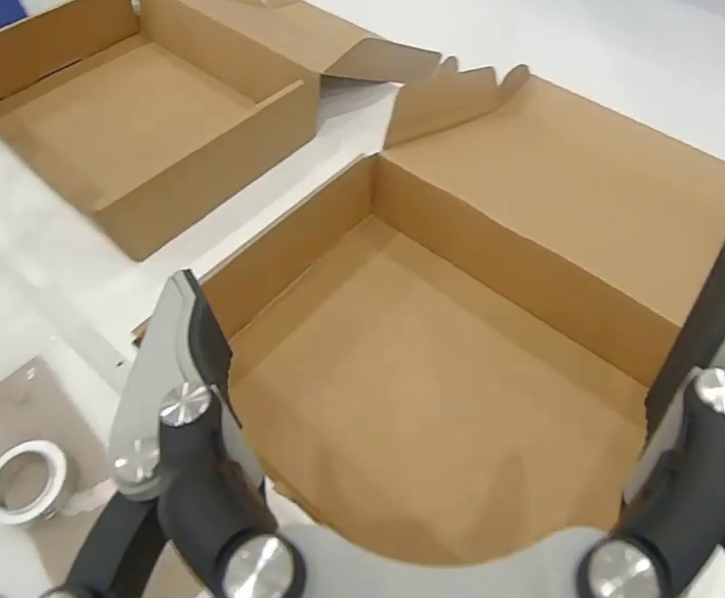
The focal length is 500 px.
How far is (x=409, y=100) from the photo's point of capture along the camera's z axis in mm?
394

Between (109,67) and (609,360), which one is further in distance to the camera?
(109,67)

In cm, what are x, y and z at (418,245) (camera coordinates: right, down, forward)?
(5.3, -4.6, 41.6)

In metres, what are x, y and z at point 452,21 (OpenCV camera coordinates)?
(0.389, -1.163, 1.912)

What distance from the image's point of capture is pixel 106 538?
0.089m

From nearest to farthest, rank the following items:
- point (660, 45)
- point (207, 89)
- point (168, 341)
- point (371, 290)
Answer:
1. point (168, 341)
2. point (371, 290)
3. point (207, 89)
4. point (660, 45)

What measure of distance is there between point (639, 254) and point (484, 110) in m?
0.234

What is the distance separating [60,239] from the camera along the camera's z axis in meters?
0.448

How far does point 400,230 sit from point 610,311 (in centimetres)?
18.1

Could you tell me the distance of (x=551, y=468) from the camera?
0.316m

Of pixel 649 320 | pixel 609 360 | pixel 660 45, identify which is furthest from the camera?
pixel 660 45

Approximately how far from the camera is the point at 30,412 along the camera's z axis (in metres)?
0.368

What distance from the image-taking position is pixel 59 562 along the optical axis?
0.317 metres

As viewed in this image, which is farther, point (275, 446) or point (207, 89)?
point (207, 89)

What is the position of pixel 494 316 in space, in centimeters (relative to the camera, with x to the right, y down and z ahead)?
(10.7, 1.3, 37.7)

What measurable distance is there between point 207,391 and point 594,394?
1.037ft

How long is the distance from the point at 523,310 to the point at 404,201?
13.0 centimetres

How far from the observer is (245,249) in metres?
0.341

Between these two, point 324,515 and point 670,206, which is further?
point 670,206

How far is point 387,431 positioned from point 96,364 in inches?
8.60

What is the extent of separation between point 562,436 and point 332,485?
15.4 centimetres

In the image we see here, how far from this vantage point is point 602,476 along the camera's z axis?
1.021ft

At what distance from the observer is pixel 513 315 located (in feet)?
1.232
